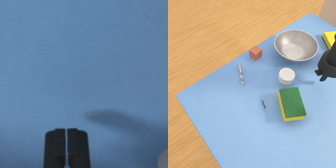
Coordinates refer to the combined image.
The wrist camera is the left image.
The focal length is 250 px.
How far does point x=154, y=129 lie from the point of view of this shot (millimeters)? 184 mm.
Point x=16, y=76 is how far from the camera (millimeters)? 142 mm.
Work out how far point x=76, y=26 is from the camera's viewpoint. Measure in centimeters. 12.5 cm.
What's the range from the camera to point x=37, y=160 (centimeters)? 20.1 cm.
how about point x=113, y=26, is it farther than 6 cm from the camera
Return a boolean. True
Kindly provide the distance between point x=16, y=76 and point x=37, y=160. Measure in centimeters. 8.9 cm.
